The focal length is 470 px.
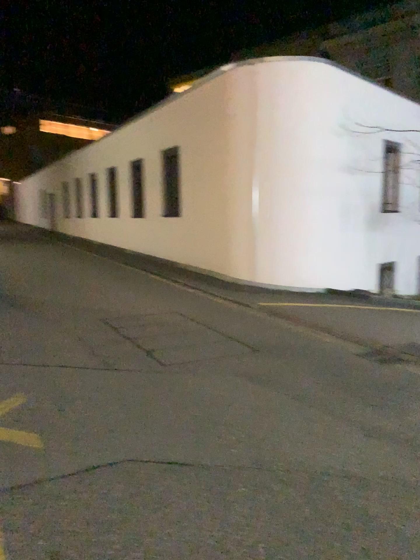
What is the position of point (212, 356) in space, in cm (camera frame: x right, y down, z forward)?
(3, 88, 493)

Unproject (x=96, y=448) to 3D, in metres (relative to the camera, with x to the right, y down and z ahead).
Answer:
(-0.73, 1.13, 3.02)

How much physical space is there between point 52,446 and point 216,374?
1786 millimetres

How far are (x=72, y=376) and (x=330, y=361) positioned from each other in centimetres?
259

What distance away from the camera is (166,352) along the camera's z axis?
5.00 m

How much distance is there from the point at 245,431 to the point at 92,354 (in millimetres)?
2127

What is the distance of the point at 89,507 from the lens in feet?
7.98

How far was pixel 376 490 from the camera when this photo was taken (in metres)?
2.66

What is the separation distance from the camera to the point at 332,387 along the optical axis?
417 cm

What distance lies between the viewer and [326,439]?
3215 millimetres

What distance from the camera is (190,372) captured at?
4.47 m

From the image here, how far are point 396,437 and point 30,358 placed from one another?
3391 mm

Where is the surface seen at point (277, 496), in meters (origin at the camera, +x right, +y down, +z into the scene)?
(0.38, 1.23, 2.57)

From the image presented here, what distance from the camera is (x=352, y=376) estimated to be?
14.6 ft

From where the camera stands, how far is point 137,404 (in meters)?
3.69

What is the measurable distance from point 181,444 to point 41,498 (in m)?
0.94

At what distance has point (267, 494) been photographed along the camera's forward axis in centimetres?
259
